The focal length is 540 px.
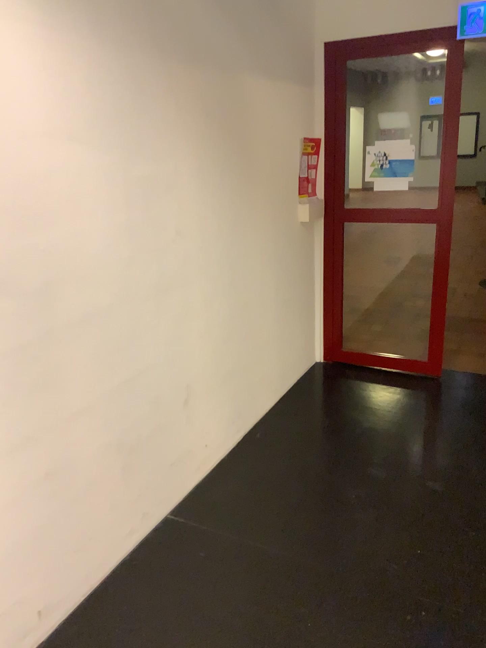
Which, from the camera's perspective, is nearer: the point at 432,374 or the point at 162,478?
the point at 162,478

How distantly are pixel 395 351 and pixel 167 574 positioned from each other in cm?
264

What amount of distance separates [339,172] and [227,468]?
2.05 m

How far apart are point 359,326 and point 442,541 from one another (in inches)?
102

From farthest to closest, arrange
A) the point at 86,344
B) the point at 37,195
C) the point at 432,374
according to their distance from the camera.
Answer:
the point at 432,374 → the point at 86,344 → the point at 37,195

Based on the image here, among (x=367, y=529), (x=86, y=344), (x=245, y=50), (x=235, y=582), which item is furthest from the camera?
(x=245, y=50)

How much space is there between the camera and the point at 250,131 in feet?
8.93

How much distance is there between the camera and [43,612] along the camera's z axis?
1770 mm

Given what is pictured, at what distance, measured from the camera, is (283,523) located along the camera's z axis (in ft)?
7.43

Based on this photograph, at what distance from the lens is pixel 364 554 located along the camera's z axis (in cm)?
207

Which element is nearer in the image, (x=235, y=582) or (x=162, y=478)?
(x=235, y=582)

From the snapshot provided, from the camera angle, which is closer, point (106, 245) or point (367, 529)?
point (106, 245)

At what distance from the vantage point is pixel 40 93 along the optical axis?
1.54 metres

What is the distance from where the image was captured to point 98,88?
175 centimetres

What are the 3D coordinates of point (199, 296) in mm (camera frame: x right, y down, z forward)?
(-191, -94, 2455)

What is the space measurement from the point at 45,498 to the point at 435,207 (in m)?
2.73

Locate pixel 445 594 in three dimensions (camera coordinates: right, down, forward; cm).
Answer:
(71, 97, 188)

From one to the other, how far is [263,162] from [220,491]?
5.56 feet

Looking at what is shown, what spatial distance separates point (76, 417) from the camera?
1.81 m

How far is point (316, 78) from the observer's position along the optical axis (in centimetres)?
333

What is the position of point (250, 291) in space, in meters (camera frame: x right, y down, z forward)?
(0.05, -0.14, 2.90)

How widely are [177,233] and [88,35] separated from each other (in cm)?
80

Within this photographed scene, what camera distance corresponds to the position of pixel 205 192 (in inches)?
94.4
